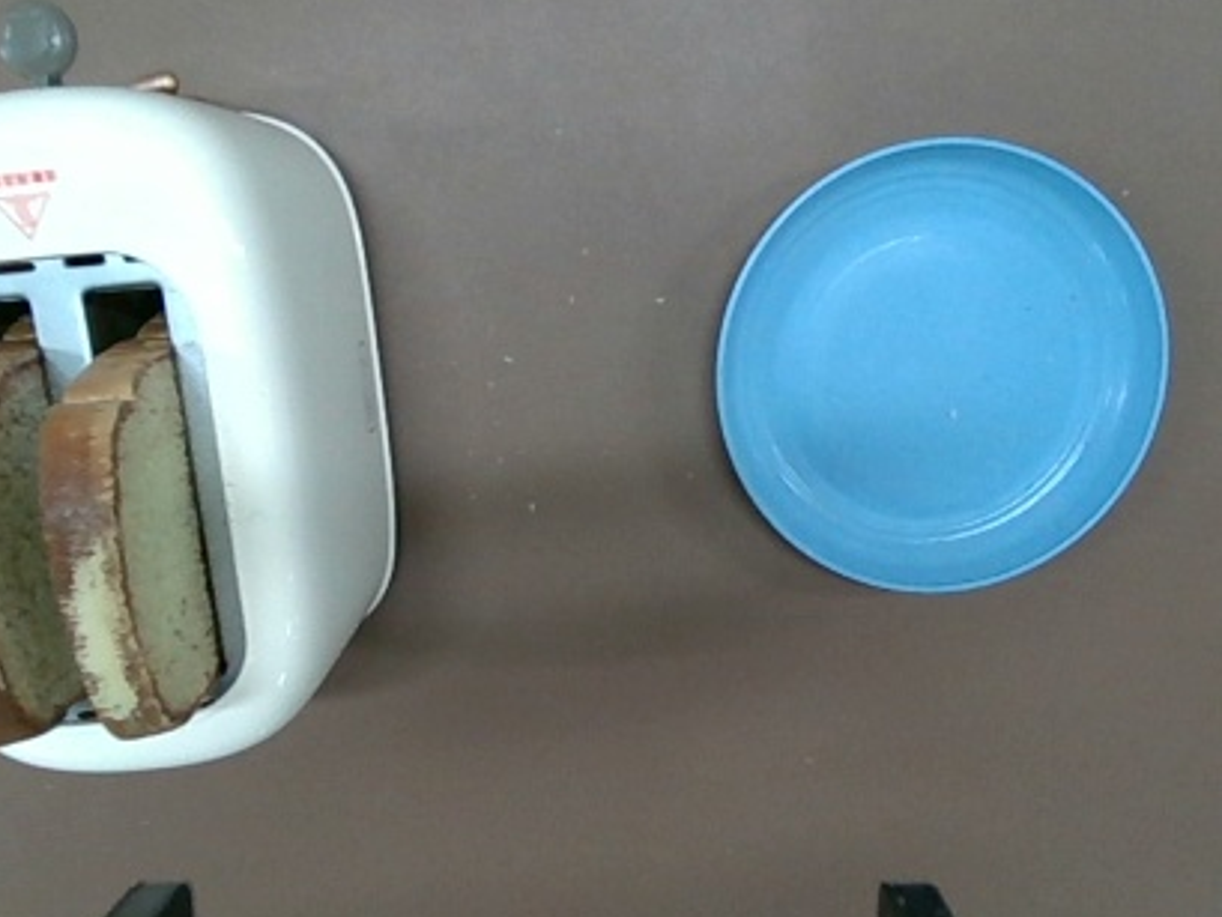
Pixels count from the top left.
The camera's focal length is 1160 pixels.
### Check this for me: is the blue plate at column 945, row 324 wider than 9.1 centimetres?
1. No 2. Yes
2. Yes

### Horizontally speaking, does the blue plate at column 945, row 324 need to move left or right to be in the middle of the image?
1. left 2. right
1. left

